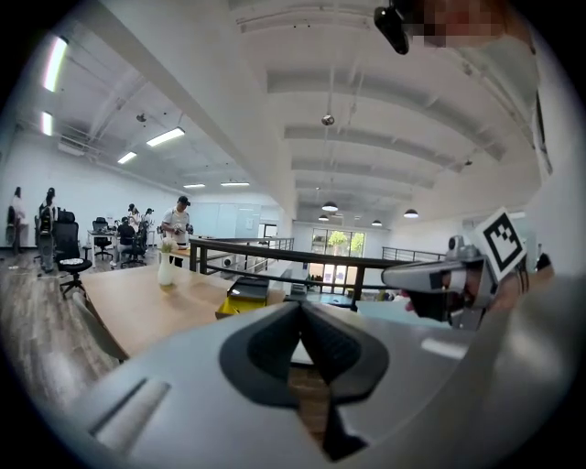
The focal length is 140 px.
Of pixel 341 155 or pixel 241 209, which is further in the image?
pixel 241 209

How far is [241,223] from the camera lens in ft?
18.064

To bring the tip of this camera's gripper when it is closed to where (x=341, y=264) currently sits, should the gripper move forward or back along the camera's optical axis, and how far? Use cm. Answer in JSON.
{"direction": "forward", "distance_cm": 92.3}

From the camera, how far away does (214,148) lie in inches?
140.68

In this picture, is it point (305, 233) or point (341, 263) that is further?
point (305, 233)

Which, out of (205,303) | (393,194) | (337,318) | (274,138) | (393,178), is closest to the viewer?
(337,318)

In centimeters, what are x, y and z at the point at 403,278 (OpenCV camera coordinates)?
(13.2, 5.4, 14.0)

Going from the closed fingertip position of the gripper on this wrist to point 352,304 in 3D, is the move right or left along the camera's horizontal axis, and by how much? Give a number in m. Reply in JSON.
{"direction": "right", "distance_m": 0.460}

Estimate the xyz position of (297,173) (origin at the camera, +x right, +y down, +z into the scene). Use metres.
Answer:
(0.052, -2.365, 5.116)

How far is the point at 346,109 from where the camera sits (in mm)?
2211

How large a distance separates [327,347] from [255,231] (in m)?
5.733

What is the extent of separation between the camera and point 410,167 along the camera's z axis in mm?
3618

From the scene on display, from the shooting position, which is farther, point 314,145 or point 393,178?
point 393,178

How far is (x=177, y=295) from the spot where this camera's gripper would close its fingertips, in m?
0.861

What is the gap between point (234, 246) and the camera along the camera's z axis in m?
1.122

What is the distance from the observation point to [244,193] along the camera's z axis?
5.558 meters

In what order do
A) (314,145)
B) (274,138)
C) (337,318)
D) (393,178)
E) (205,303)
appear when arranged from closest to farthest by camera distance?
1. (337,318)
2. (205,303)
3. (274,138)
4. (314,145)
5. (393,178)

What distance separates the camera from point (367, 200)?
5877mm

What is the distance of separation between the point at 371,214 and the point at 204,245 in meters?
6.913

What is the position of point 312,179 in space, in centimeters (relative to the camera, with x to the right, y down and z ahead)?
(68.7, -221.1, 537.8)

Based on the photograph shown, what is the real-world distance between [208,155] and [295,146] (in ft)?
9.758

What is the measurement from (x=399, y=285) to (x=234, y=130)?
2.001 metres

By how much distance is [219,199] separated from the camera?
214.96 inches

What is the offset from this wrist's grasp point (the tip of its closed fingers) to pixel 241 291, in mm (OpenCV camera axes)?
(-301, 256, 572)

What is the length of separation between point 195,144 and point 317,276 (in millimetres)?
7632

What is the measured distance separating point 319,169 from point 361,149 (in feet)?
5.244

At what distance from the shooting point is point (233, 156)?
66.65 inches
